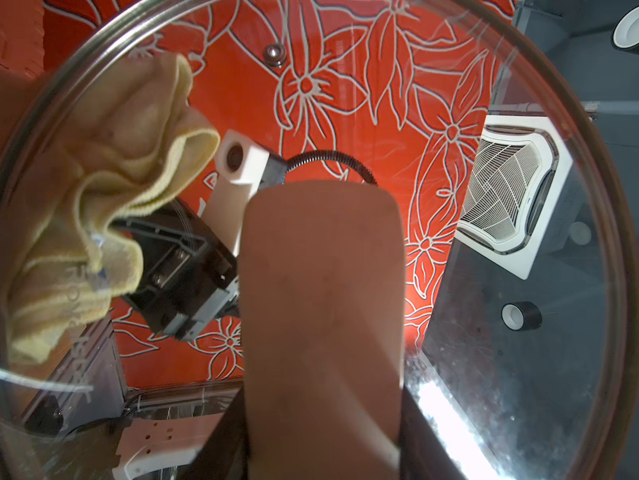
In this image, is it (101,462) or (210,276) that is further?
(101,462)

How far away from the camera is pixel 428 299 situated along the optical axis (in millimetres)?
862

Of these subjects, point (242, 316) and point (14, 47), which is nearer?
point (242, 316)

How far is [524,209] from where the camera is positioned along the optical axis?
1.69 metres

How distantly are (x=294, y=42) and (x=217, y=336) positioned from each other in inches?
27.36

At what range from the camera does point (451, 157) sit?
2.283ft

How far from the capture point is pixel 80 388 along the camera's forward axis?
54.8 cm

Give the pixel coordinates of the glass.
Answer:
(516,291)

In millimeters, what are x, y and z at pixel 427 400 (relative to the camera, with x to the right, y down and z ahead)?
(376, 522, 944)

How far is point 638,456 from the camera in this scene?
153 millimetres

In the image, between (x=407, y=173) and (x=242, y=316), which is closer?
(x=242, y=316)

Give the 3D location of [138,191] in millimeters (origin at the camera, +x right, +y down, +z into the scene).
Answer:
(-94, -24, 140)

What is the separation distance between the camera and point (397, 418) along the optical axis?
73 mm

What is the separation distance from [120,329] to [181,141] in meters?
0.73

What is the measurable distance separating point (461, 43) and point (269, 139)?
19.10 inches

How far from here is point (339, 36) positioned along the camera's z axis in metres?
0.54

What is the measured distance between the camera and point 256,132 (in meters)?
0.58

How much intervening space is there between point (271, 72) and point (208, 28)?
13.0cm
